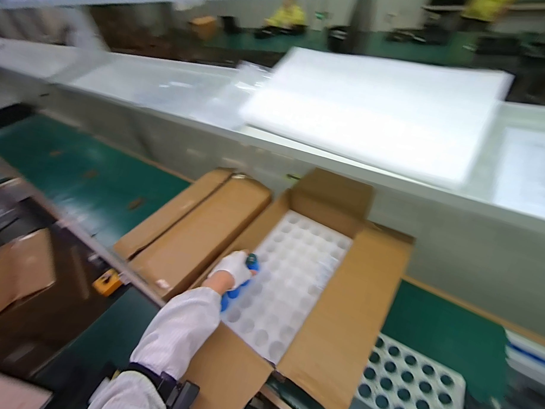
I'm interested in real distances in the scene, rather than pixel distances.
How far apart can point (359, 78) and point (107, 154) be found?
73.42 inches

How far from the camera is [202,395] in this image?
0.438m

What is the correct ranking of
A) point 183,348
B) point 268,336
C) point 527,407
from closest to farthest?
1. point 183,348
2. point 268,336
3. point 527,407

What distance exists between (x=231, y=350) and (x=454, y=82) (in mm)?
700

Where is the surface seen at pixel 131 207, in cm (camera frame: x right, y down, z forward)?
(-76.5, 1.5, 126.6)

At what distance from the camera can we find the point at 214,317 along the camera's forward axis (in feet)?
1.573

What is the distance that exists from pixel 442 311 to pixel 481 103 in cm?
80.0

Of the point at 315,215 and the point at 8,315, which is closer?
the point at 315,215

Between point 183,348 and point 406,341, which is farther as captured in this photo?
point 406,341

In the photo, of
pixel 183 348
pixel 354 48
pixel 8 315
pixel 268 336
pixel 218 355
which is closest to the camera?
pixel 183 348

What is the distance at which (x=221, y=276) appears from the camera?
21.97 inches

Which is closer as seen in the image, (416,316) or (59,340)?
(416,316)

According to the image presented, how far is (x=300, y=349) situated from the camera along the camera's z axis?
502 mm

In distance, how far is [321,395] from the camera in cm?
44.6

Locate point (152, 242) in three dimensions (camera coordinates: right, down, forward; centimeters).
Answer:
(-35.8, 11.3, 70.0)

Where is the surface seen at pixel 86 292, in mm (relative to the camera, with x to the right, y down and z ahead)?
(-1059, 498, 1334)

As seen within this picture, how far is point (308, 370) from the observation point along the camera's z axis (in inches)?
18.81

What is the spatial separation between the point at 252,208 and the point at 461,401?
0.745 meters

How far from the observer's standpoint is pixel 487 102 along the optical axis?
423 mm

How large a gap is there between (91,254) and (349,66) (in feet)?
5.125

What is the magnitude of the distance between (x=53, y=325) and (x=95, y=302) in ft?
0.650

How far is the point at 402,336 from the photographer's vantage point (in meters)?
1.005

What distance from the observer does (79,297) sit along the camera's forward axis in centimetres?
131.0
